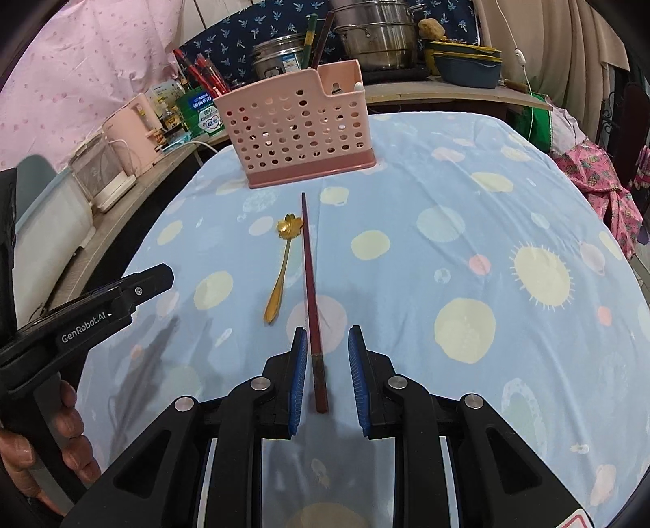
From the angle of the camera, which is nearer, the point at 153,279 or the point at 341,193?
the point at 153,279

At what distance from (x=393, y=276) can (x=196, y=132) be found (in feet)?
2.601

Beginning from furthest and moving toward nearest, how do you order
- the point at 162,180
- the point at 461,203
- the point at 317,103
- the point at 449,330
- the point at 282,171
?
the point at 162,180, the point at 282,171, the point at 317,103, the point at 461,203, the point at 449,330

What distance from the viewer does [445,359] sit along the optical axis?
141 millimetres

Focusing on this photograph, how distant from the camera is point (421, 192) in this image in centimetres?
24.8

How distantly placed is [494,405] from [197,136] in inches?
36.03

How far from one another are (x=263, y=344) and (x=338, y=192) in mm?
186

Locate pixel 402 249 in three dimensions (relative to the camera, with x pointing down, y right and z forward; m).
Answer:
(-0.020, 0.064, 0.205)

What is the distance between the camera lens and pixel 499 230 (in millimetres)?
189

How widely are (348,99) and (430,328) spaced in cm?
25.7

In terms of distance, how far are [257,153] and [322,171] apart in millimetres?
91

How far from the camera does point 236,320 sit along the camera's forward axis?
199 millimetres

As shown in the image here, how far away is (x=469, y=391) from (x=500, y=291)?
8.0 centimetres

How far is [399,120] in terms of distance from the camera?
41.3cm

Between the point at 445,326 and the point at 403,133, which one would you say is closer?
the point at 445,326

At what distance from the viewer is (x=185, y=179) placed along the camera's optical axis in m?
0.636

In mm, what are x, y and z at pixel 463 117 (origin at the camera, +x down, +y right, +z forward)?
(-320, 281, 390)

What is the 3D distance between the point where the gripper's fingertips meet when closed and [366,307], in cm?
5.8

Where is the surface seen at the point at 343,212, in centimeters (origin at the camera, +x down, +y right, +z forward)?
(-6.2, 1.7, 25.3)

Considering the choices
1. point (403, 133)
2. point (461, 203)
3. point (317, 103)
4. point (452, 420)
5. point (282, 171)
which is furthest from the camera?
point (403, 133)

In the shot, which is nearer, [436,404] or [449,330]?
[436,404]

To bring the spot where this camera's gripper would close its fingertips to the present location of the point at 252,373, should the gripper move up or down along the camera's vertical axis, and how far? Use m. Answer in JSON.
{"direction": "down", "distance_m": 0.036}

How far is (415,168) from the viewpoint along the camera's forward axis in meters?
0.280

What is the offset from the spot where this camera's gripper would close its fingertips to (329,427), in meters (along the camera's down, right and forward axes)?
(0.057, 0.000, 0.002)

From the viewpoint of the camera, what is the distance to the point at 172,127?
779 mm

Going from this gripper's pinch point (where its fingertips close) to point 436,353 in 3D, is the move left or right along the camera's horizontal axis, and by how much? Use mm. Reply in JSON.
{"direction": "right", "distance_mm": 69}

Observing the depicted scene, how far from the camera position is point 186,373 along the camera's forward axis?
0.575ft
